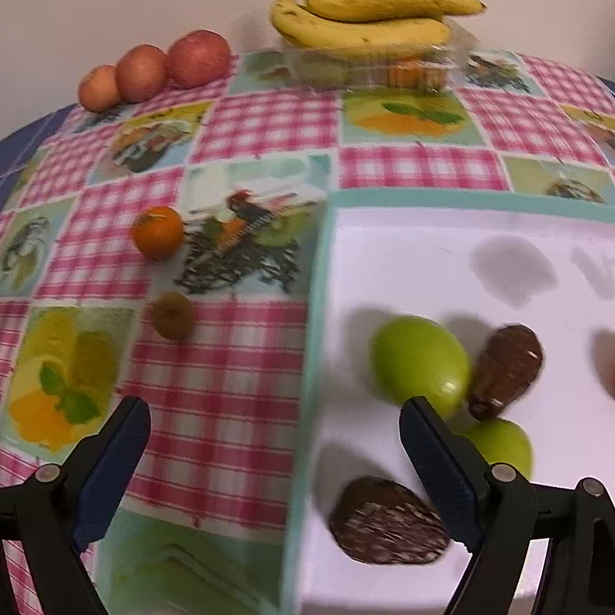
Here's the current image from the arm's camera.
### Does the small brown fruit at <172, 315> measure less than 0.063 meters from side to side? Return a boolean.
true

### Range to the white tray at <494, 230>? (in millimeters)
I'd estimate 187 millimeters.

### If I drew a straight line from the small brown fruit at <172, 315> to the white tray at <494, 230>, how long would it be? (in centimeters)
They're about 20.1 centimeters apart.

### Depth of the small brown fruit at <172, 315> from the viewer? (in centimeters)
Roughly 19.1 centimeters from the viewpoint.

